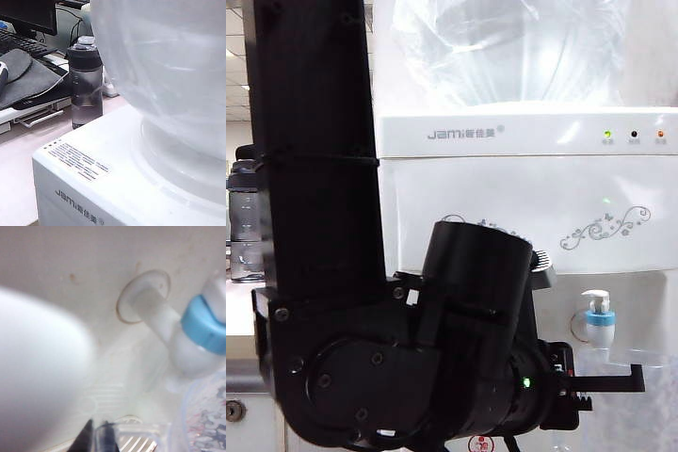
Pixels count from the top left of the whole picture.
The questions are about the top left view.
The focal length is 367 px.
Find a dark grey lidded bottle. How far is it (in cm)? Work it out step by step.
Location: (87, 80)
Edges: (72, 82), (102, 80)
Span in the image = √((102 − 72)² + (82 − 80)²) = 30 px
Actual span ≈ 6.3 cm
Depth = focal length × actual span / span in the image = 367 × 6.3 / 30 = 77.1 cm
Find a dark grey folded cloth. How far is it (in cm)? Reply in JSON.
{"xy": [14, 79], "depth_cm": 88.9}
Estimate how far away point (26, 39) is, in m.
1.163
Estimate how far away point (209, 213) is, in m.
0.288
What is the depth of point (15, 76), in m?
0.896
